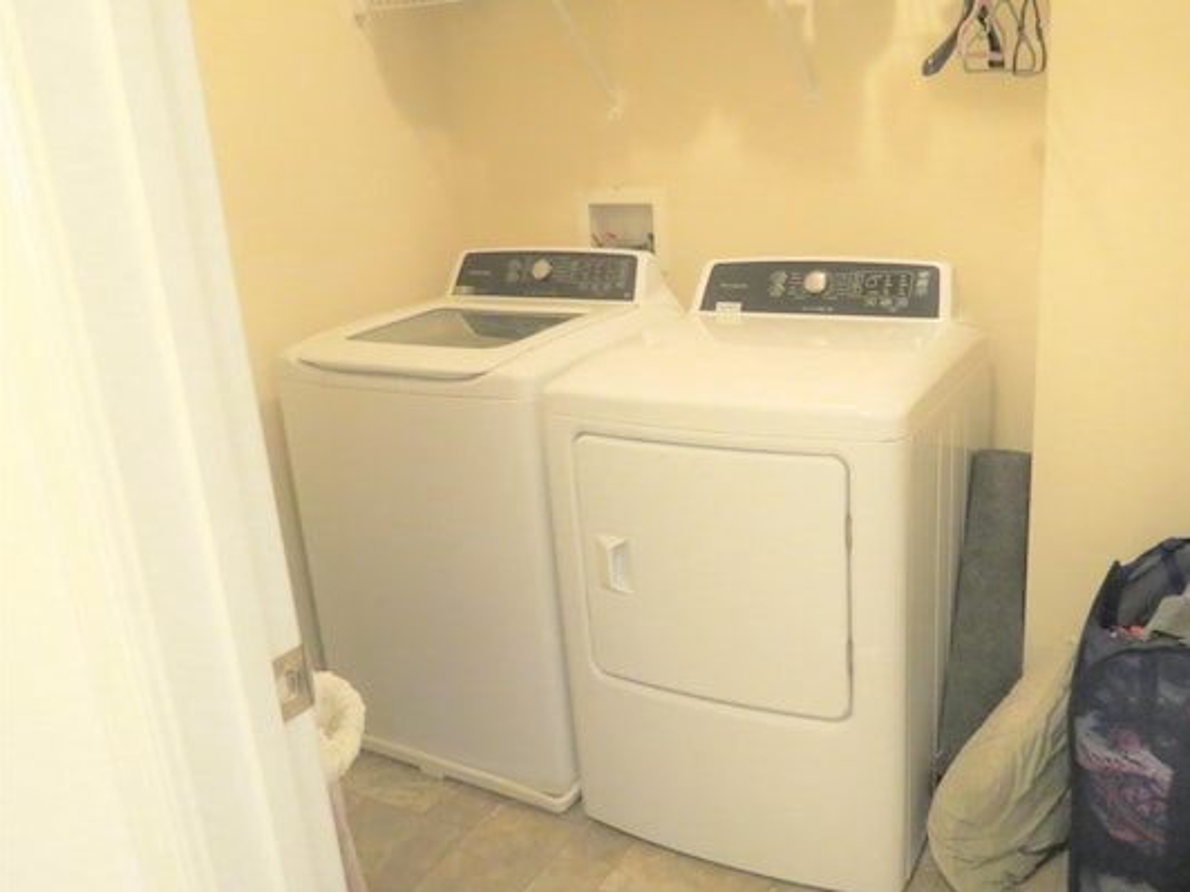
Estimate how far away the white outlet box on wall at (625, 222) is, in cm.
252.7
